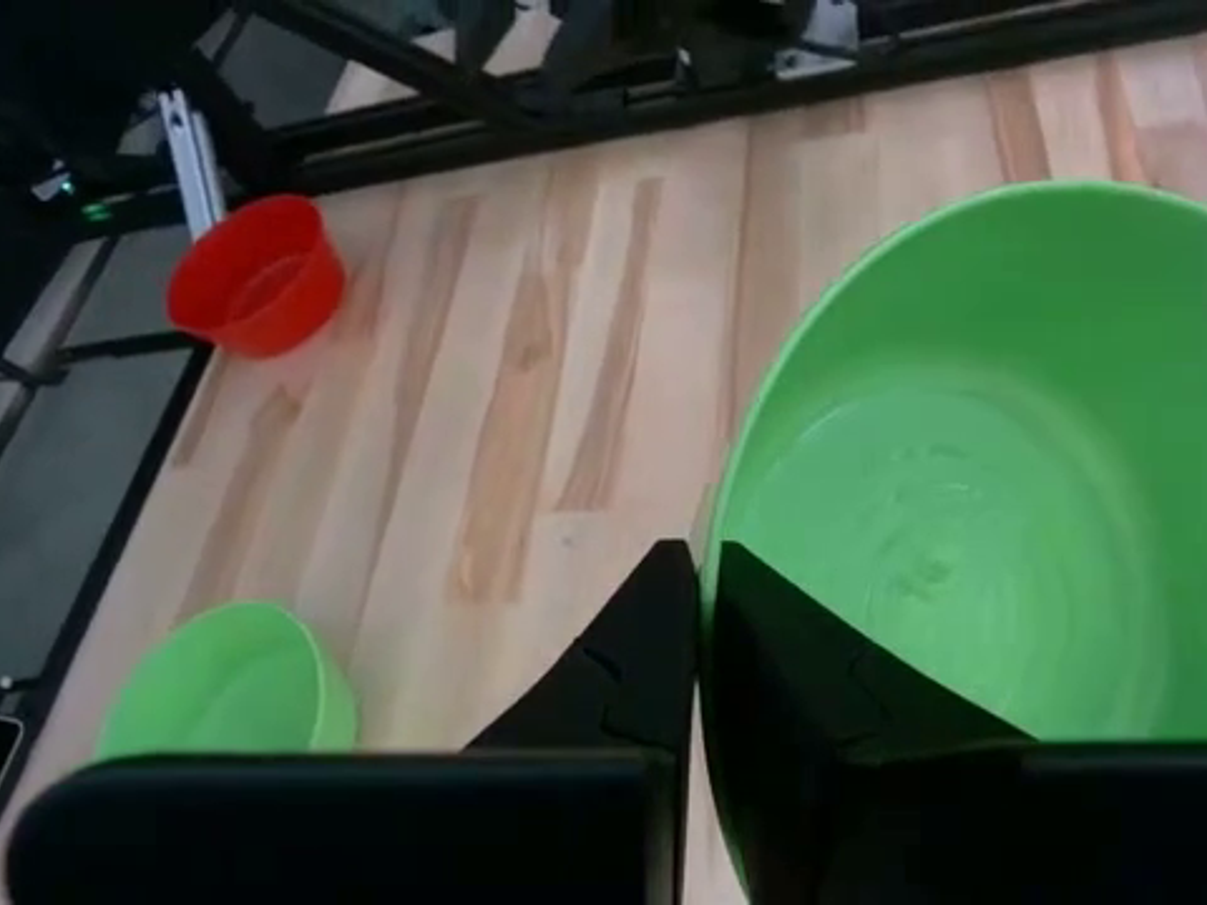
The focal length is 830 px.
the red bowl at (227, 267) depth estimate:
571 mm
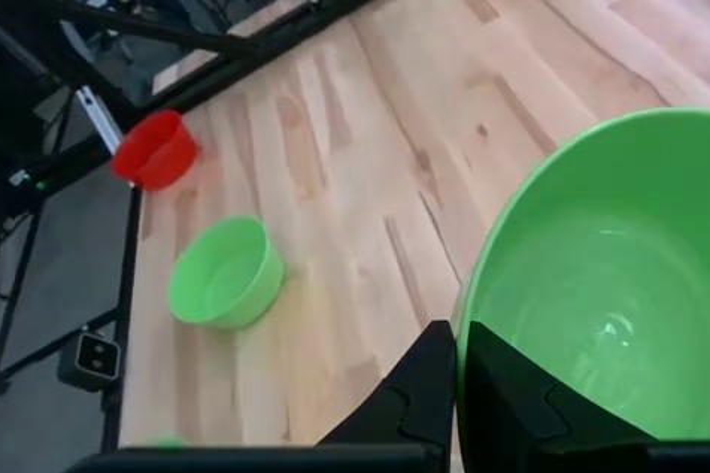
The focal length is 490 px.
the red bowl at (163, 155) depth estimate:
634 mm
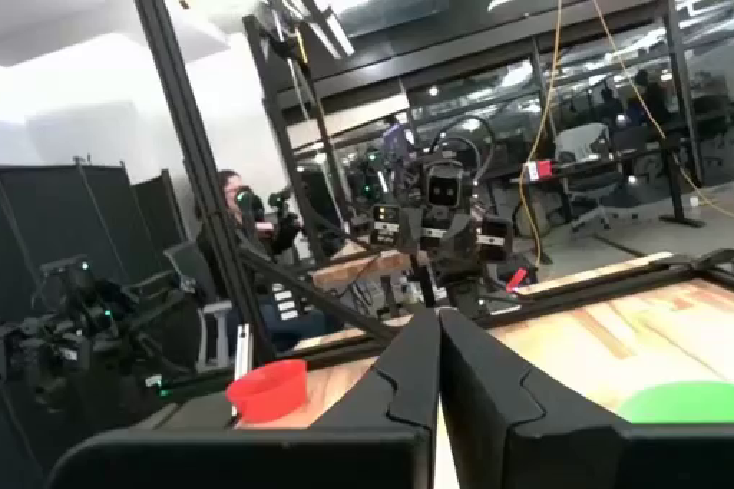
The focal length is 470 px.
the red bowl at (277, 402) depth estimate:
642 mm
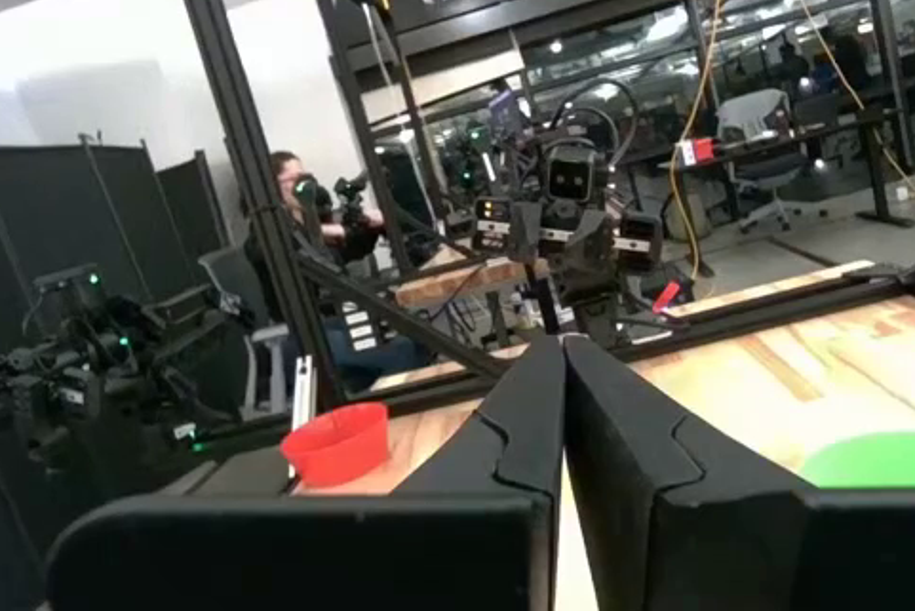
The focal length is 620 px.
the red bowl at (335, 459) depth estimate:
635 mm
